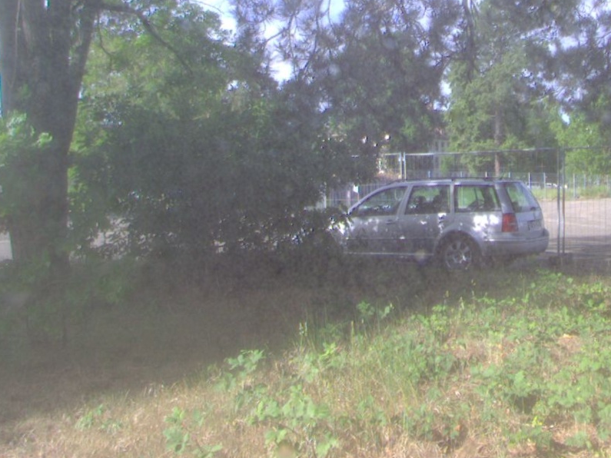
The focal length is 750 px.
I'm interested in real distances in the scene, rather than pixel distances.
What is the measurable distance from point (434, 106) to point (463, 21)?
1.73 m

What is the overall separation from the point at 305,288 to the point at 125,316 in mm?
2184

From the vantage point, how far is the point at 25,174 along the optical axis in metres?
6.13

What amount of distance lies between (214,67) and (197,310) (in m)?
4.04

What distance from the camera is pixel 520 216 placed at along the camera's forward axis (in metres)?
10.9

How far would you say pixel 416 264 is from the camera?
34.7ft

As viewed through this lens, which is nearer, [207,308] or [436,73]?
[207,308]

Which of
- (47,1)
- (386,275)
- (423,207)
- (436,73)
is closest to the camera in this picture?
(47,1)

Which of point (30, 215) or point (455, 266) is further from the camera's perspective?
point (455, 266)

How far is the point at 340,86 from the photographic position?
1000 cm

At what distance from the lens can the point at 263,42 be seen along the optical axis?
26.5 feet

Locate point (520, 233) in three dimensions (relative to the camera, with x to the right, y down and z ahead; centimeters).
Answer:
(317, 6, 1083)

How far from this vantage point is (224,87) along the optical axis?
1340cm

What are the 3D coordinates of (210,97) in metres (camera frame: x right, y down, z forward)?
(-1.66, -2.25, 13.56)

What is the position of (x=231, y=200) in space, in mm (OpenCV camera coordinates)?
(-784, -305, 8379)

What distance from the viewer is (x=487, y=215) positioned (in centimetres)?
1091

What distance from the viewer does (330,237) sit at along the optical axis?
1007 cm

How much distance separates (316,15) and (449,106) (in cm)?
306

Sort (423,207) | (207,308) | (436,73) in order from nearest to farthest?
(207,308)
(436,73)
(423,207)

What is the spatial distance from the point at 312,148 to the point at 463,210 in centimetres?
253

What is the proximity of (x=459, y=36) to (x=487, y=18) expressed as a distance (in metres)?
2.11

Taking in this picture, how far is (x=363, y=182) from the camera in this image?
985cm

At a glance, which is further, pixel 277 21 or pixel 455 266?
pixel 455 266
